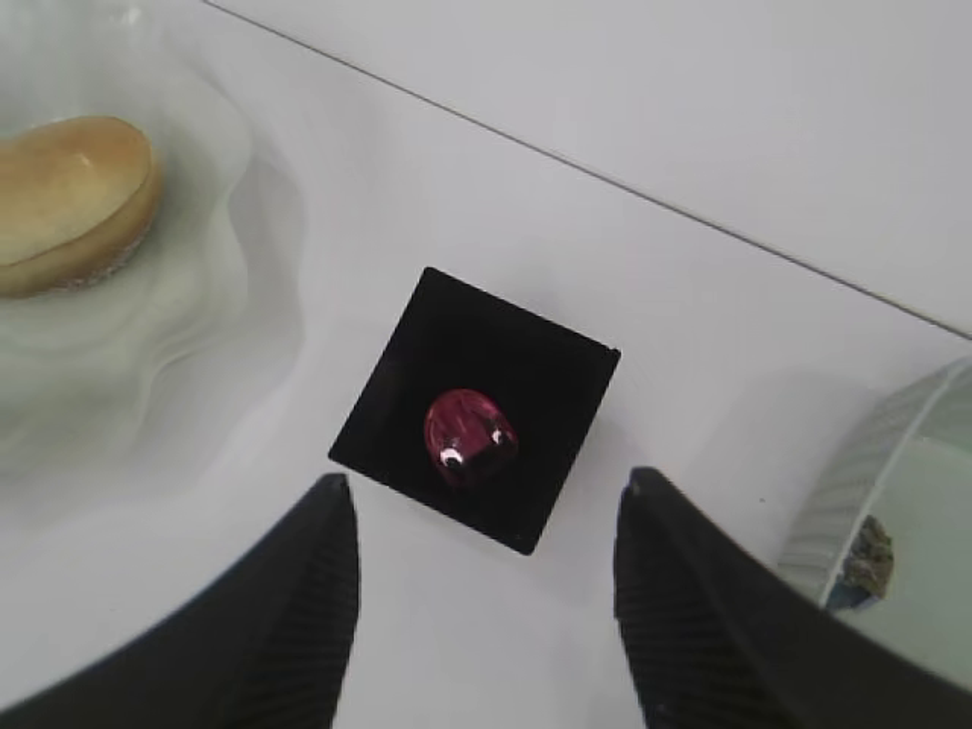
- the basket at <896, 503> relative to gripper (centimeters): 19 right, 13 down and 17 forward
